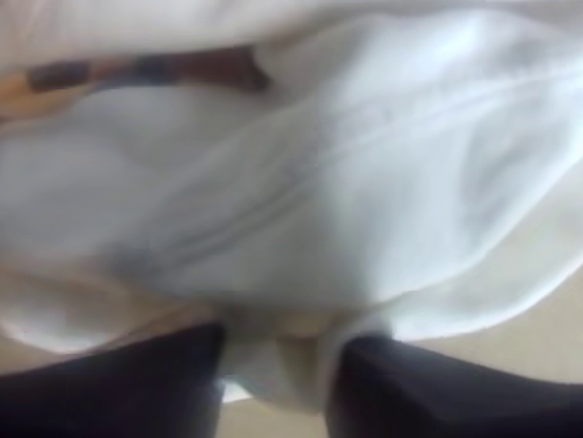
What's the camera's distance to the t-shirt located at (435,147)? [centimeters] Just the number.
11.5
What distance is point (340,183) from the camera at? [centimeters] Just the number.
11.3
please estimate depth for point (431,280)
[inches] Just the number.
4.6
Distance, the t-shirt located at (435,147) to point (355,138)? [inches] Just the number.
0.9
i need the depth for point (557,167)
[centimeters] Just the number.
11.9
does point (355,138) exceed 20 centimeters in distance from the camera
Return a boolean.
False
